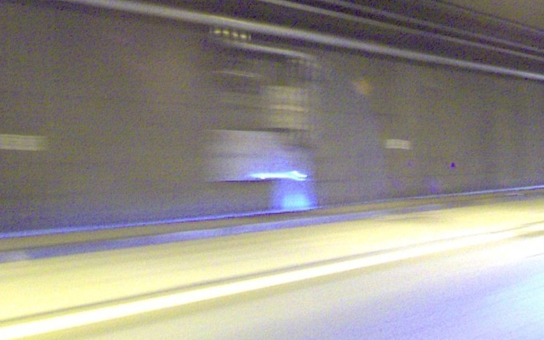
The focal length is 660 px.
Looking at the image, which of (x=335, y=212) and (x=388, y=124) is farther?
(x=388, y=124)

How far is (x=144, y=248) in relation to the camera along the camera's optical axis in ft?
29.7

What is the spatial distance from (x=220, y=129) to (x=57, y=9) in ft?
12.1

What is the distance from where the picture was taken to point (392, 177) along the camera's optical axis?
16249 mm

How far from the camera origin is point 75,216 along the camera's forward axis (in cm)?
971

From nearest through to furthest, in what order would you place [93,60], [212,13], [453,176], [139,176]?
[93,60], [139,176], [212,13], [453,176]

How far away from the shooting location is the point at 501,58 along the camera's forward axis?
20.7m

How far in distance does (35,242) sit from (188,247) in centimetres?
209

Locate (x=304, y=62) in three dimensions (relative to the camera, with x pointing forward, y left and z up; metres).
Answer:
(13.37, -0.61, 2.06)

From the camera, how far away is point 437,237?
35.3ft

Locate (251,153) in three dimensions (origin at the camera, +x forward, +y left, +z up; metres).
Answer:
(12.65, 0.41, 0.29)

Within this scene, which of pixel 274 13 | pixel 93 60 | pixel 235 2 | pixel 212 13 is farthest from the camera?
pixel 274 13

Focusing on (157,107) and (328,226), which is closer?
(157,107)

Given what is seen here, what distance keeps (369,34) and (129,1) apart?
7.17 m

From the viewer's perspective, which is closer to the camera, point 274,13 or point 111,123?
point 111,123

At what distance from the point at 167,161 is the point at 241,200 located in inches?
74.8

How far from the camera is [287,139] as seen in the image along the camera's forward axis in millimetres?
13481

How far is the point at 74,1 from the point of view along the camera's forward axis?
9.48 m

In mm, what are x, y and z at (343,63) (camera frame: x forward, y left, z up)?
(14836, -1522, 2257)

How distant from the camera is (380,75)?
1600cm

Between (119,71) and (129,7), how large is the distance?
991 mm

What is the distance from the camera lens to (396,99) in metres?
16.5

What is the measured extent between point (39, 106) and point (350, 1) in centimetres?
725
